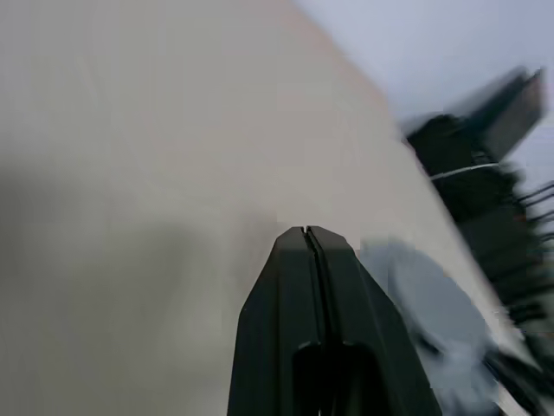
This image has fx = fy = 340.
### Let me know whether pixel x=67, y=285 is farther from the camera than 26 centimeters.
No

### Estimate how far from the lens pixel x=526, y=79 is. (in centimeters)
79.3

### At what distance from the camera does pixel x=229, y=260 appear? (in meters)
0.171

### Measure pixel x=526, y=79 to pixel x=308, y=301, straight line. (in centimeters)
98.7

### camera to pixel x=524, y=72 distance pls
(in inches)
31.2

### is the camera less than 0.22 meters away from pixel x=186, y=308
Yes

